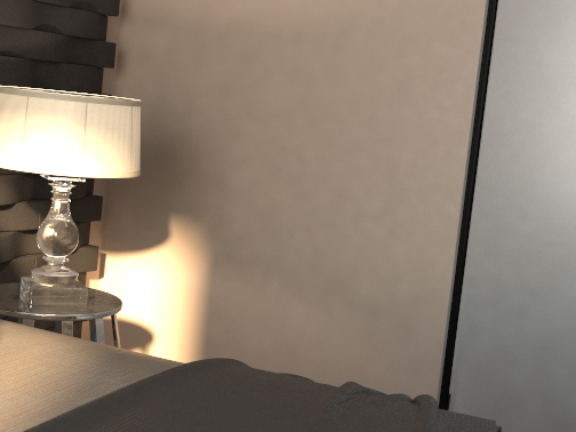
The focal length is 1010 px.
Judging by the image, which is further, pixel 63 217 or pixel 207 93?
pixel 207 93

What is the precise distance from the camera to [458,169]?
3537mm

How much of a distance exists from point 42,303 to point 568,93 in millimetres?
1866

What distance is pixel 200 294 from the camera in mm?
3996

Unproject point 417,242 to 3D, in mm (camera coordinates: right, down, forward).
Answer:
(468, 96, 3617)

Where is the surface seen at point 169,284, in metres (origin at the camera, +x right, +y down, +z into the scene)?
(-0.47, 0.27, 4.05)

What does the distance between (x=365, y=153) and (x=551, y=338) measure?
3.06 feet

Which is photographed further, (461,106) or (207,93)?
(207,93)

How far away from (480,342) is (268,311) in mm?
821

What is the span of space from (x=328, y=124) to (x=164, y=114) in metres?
0.71

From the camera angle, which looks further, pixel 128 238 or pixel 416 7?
pixel 128 238

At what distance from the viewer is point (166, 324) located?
407 centimetres

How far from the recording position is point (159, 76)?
4.00m

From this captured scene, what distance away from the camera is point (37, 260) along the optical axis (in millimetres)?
3627

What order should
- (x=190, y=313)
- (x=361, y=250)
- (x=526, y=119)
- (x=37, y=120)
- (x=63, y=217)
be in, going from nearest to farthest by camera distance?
(x=37, y=120) → (x=63, y=217) → (x=526, y=119) → (x=361, y=250) → (x=190, y=313)

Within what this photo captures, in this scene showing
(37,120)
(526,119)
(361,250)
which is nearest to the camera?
(37,120)

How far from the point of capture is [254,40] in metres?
3.83

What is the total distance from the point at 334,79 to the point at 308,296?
82 centimetres

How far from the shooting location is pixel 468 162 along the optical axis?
355cm

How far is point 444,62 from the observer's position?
3531mm

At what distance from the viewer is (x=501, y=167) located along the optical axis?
3.53 meters

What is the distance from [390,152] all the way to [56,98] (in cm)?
131

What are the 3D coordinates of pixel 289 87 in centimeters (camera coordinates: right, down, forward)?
(1, -48, 378)
